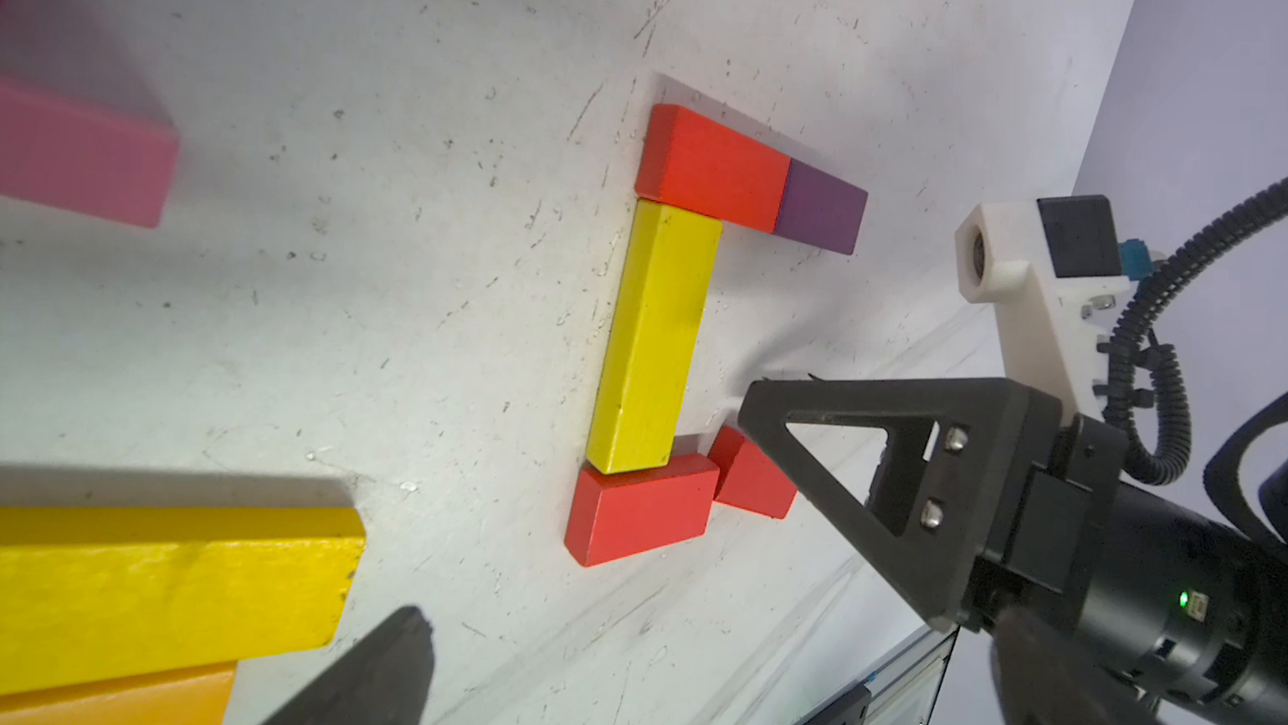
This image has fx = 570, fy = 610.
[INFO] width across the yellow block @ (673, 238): 0.030 metres
